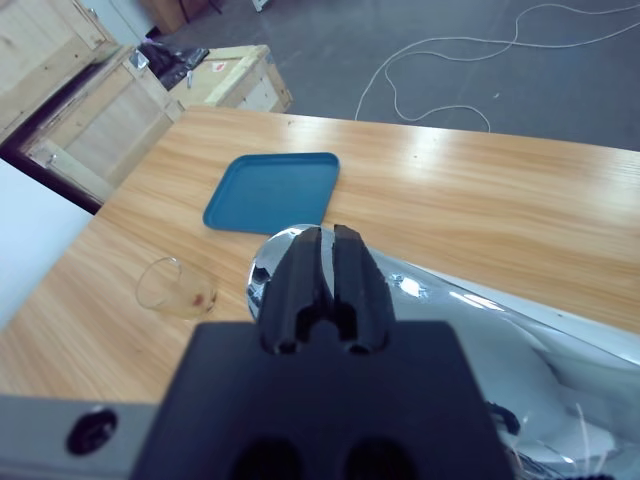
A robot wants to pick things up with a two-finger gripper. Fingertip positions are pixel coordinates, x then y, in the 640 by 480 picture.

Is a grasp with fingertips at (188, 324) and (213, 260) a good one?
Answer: No

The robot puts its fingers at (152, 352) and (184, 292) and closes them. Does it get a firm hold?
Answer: No

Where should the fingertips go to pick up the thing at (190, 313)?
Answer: [[154, 317], [188, 261]]

